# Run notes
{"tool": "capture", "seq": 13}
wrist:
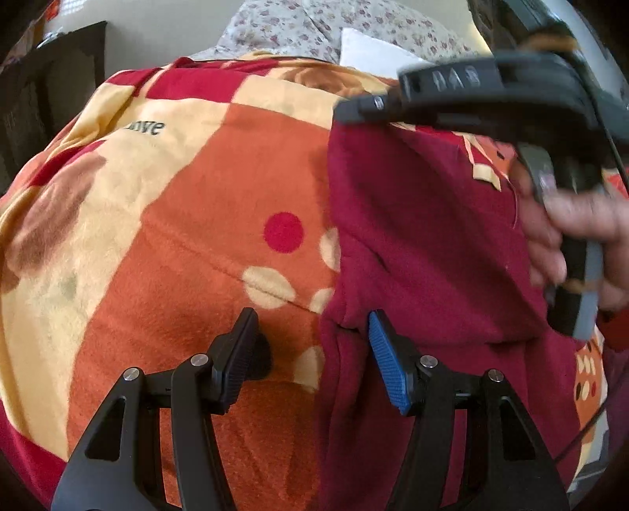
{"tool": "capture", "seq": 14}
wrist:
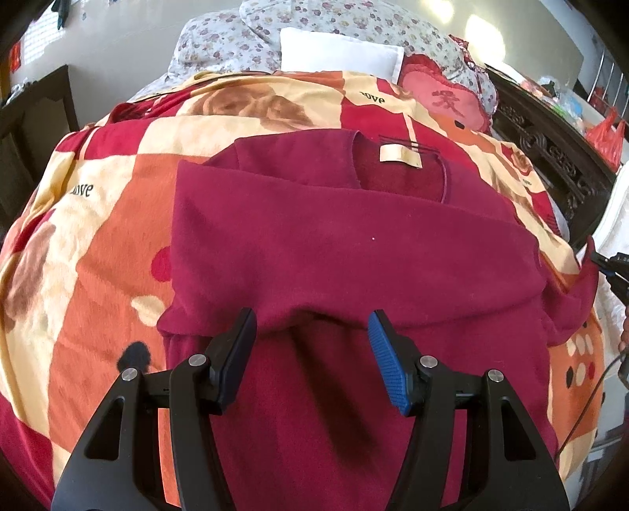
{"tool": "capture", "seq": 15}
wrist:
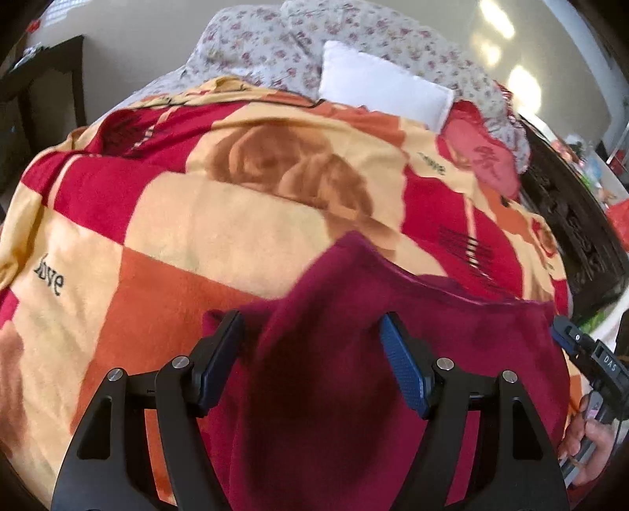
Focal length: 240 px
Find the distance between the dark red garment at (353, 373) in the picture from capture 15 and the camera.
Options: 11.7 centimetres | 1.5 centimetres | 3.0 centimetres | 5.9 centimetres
11.7 centimetres
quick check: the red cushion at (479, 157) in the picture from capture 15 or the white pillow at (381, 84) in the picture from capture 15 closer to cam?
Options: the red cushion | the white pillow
the white pillow
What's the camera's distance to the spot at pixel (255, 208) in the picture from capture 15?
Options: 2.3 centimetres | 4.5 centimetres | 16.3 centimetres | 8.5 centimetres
16.3 centimetres
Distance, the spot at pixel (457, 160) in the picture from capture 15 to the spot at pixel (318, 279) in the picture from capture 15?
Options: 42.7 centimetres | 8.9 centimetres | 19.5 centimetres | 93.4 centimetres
42.7 centimetres
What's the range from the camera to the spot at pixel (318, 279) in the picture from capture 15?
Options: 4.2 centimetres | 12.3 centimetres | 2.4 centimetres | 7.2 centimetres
12.3 centimetres
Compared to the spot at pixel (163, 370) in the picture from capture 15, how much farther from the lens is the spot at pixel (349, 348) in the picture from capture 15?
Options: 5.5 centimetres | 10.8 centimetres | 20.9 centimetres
5.5 centimetres
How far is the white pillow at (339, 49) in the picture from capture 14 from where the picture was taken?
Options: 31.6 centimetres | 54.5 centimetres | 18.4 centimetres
54.5 centimetres
